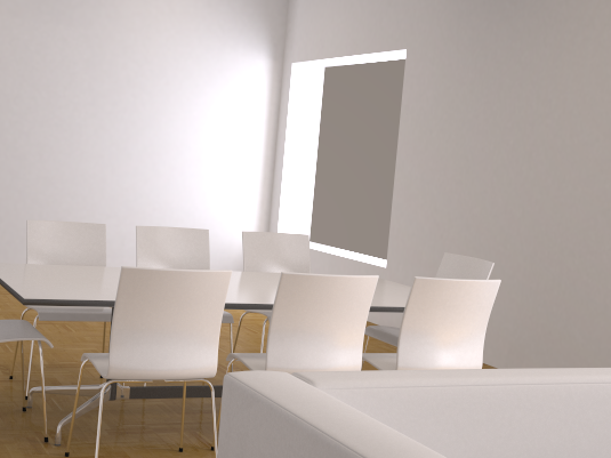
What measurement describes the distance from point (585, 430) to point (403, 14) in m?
6.58

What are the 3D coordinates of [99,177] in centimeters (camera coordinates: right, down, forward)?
(-213, -53, 1040)

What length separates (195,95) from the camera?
10.8 meters

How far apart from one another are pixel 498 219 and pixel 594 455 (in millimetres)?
4849

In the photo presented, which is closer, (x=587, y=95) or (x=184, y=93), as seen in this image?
(x=587, y=95)

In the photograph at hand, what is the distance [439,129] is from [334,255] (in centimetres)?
203

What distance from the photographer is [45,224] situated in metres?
5.86

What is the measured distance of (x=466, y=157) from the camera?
8054mm

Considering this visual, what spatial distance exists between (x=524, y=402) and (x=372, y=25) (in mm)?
7072

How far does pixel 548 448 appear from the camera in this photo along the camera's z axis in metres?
2.83

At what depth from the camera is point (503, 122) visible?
7.67 meters

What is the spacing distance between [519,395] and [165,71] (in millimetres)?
8343

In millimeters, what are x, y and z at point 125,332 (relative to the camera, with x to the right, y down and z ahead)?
(-731, 421, 4069)

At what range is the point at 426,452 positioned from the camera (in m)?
2.00

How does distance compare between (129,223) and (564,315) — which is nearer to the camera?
(564,315)

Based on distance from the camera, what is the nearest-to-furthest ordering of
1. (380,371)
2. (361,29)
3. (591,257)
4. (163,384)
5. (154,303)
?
1. (380,371)
2. (154,303)
3. (163,384)
4. (591,257)
5. (361,29)

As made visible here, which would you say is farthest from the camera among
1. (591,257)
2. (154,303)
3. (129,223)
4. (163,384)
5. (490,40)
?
(129,223)

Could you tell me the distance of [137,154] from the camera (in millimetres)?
10559

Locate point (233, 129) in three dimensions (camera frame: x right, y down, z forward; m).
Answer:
(-0.79, -1.08, 11.01)

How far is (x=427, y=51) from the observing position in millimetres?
8623

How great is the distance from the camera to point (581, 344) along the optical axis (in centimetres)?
681

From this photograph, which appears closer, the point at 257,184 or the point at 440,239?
the point at 440,239

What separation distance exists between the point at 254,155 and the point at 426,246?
3.23 meters
